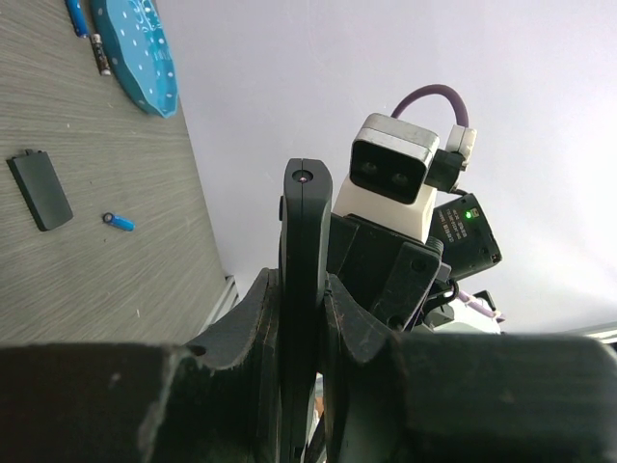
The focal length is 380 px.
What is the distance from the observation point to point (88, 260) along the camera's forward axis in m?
0.329

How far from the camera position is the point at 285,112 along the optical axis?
28.78 inches

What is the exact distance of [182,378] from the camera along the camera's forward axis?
0.107 feet

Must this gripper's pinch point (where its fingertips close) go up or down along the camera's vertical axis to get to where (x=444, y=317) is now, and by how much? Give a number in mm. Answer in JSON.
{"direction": "down", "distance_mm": 62}

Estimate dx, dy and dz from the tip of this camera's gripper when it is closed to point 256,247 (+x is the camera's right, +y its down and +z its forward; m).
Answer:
(-0.105, 0.010, 0.630)

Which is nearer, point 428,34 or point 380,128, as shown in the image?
point 380,128

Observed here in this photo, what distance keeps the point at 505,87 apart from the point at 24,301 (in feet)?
2.714

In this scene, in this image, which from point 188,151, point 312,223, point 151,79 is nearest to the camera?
point 312,223

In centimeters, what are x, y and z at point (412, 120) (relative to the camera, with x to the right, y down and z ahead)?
(20.4, -22.6, 75.1)

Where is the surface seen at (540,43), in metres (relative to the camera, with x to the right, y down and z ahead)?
(0.447, -0.367, 0.724)

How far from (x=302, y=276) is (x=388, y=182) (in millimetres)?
127

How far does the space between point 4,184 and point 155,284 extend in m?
0.219

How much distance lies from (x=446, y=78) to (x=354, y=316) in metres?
0.761

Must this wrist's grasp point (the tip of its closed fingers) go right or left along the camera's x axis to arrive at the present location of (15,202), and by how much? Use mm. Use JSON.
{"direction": "left", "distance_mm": 201}

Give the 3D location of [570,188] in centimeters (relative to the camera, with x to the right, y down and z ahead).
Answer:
(54.4, -9.4, 78.0)

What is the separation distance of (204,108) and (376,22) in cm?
36.3

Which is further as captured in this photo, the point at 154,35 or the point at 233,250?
the point at 233,250

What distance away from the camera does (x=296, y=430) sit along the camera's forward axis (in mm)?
126

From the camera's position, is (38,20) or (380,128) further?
(38,20)

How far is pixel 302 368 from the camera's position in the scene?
11.3 cm

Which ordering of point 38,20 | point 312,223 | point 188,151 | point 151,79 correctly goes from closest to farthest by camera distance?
point 312,223 → point 38,20 → point 151,79 → point 188,151

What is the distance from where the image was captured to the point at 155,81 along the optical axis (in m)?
0.556

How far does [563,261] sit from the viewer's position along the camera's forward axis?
0.813m

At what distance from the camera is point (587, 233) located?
0.801 m

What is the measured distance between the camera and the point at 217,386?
0.044 m

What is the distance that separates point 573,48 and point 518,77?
0.115 m

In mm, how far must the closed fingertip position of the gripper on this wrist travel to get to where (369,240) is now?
77
